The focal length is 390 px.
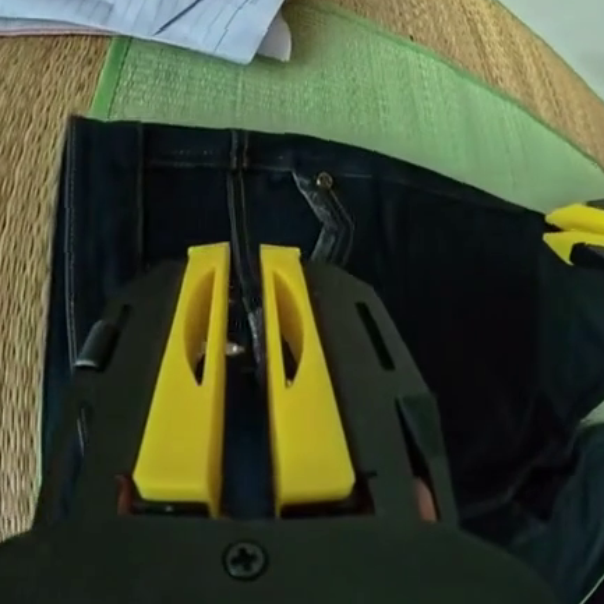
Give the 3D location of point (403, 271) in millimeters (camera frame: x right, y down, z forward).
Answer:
(78, -23, 297)

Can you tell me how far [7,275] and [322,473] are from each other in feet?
0.662

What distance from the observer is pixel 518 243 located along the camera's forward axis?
0.385m

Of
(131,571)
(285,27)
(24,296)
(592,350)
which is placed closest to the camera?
(131,571)

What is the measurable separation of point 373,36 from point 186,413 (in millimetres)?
425

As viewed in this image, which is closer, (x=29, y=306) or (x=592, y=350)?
(x=29, y=306)

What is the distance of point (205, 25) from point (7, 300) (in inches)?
8.96

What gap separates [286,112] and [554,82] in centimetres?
66.8

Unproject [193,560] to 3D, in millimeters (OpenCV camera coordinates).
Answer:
(-14, 38, 49)

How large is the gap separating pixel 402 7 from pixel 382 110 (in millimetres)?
205

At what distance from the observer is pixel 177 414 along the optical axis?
0.073m

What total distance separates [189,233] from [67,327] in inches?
3.38

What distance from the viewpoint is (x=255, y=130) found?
0.268 metres

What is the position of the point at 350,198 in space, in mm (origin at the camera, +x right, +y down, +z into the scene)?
(37, -74, 279)

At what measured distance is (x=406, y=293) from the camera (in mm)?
295

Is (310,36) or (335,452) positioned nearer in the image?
(335,452)

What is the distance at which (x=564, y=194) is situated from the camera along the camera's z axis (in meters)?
0.510

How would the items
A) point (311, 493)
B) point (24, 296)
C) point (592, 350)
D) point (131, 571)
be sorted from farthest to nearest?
point (592, 350)
point (24, 296)
point (311, 493)
point (131, 571)

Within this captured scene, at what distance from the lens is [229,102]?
260 mm

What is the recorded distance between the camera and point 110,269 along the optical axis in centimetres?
18.9

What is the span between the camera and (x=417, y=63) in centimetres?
38.4

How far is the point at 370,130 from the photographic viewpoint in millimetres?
324
